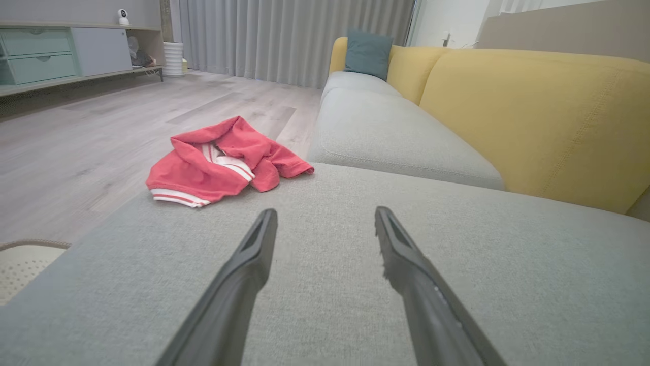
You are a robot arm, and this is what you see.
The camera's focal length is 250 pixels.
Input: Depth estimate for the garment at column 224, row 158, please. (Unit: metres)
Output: 0.374 m
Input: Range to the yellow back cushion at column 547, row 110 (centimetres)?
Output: 62.7 cm
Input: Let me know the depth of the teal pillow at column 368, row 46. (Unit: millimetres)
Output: 2451 mm
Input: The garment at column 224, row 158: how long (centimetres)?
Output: 19.4 cm
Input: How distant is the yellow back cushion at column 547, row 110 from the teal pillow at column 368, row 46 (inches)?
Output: 87.4 in
